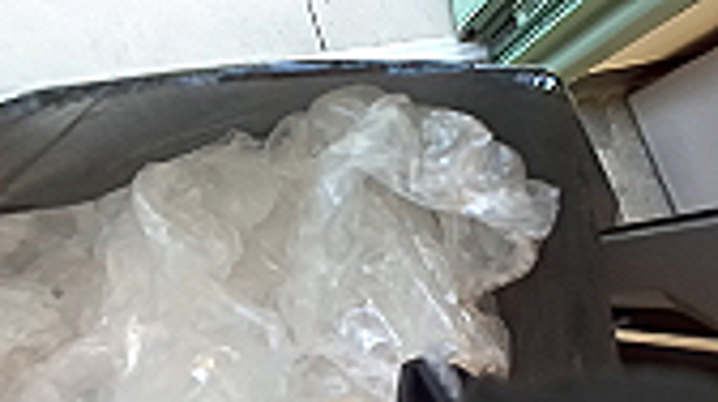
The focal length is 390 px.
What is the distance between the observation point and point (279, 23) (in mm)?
825

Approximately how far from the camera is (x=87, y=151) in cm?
19.7

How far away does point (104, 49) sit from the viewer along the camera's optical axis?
0.716 metres

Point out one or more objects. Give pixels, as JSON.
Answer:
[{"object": "trash bag", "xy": [352, 245]}]

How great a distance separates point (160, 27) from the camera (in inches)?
29.58

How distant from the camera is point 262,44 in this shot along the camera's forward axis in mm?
811

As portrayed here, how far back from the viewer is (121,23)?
0.730 m

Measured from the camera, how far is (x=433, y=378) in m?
0.100

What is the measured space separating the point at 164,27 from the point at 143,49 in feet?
0.197

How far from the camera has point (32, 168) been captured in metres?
0.196

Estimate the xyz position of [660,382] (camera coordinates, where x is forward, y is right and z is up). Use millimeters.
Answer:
(66, 52, -31)

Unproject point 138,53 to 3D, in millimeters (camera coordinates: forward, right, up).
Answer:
(735, -417, 281)
